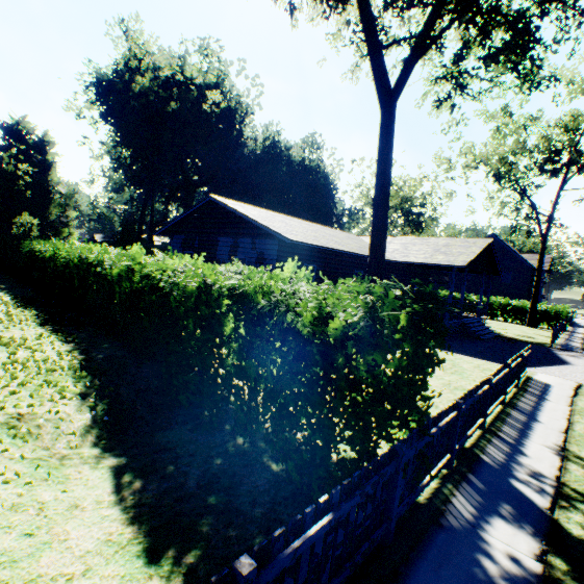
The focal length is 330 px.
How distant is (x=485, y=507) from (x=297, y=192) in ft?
179

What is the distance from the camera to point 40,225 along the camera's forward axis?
62.1 m

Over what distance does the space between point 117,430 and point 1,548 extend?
231 centimetres

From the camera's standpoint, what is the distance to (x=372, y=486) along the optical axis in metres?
3.64

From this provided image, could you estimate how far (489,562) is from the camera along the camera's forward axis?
4017mm

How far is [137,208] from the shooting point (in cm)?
7384

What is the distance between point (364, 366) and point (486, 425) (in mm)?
6036

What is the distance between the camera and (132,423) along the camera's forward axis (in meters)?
5.98

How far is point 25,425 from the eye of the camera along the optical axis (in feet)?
16.6

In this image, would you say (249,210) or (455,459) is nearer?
(455,459)

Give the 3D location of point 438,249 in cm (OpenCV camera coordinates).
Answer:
(987, -289, 2264)

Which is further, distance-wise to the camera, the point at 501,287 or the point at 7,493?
the point at 501,287

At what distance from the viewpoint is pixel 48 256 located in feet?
46.0

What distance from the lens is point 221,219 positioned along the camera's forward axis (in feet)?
60.8

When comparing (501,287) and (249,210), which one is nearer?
(249,210)

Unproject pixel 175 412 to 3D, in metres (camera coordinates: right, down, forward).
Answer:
(-2.45, 2.53, 6.94)

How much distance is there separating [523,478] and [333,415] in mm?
4272

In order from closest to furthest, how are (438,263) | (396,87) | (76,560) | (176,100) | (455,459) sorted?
(76,560)
(455,459)
(396,87)
(438,263)
(176,100)

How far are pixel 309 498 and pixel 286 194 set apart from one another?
176 ft

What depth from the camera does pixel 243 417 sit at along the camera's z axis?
5.36m

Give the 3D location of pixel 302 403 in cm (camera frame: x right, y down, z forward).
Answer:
(14, 155, 464)

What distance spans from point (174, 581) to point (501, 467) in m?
5.78

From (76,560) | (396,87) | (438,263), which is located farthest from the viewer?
(438,263)
